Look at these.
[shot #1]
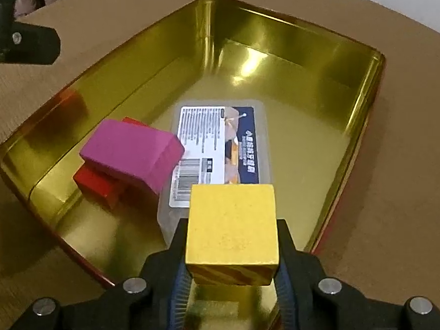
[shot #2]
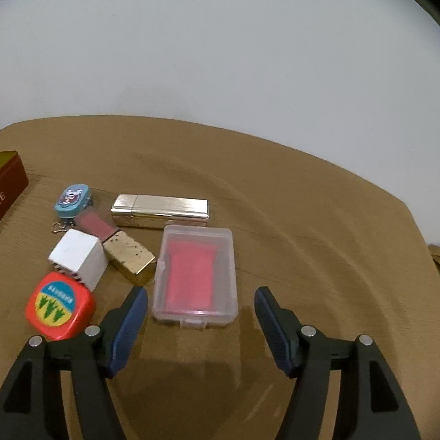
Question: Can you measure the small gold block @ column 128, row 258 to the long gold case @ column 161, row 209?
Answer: approximately 5.1 cm

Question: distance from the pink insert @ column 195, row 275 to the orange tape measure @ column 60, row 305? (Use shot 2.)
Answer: approximately 9.1 cm

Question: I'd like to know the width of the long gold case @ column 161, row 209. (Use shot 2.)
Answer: approximately 2.8 cm

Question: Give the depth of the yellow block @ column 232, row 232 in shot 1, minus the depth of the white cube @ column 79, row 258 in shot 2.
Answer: -2.2 cm

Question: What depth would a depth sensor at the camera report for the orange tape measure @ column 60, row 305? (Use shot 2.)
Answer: approximately 10.4 cm

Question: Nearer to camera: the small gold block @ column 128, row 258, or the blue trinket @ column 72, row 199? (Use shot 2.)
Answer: the small gold block

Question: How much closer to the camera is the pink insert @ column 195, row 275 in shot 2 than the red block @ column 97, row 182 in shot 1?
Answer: 3.5 cm

